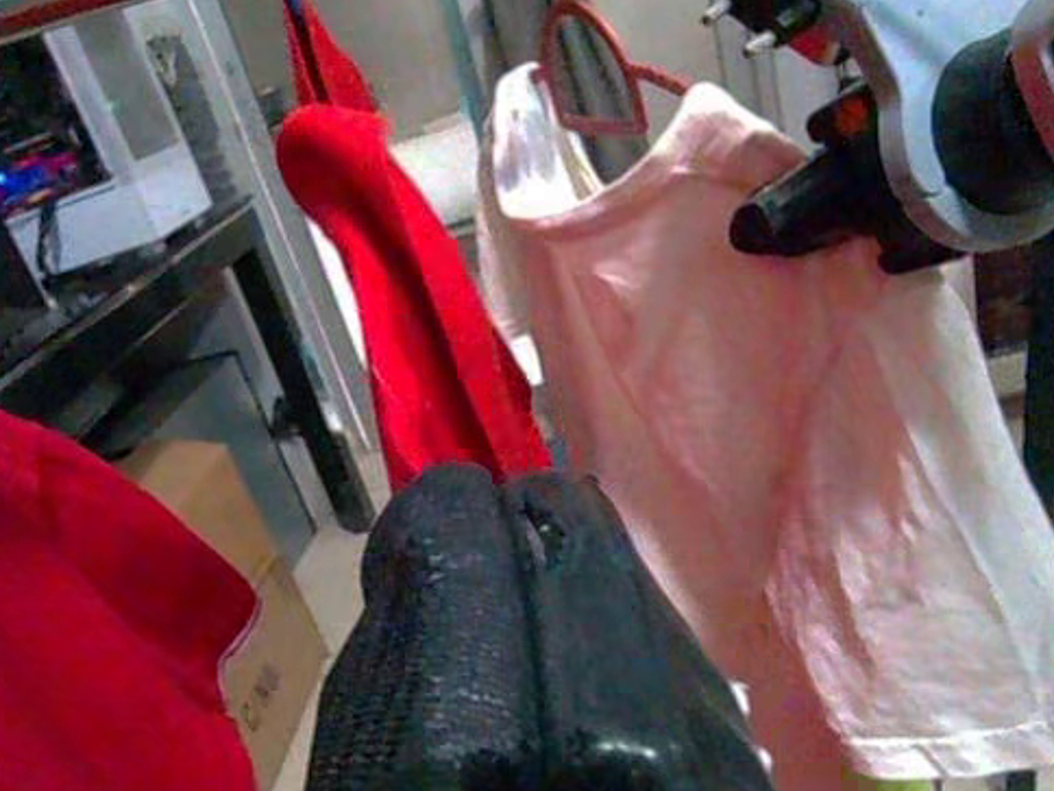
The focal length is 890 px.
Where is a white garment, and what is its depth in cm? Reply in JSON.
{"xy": [787, 421], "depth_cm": 38.3}
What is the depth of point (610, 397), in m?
0.446
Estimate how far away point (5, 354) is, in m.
0.902
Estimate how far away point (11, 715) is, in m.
0.352
